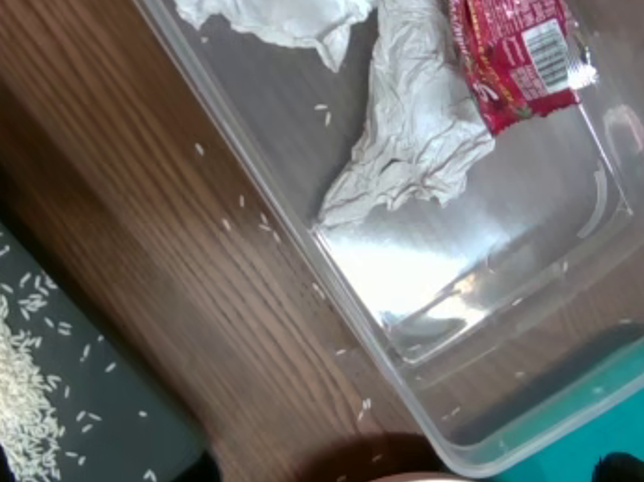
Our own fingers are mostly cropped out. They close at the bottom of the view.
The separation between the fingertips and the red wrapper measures 26 cm.
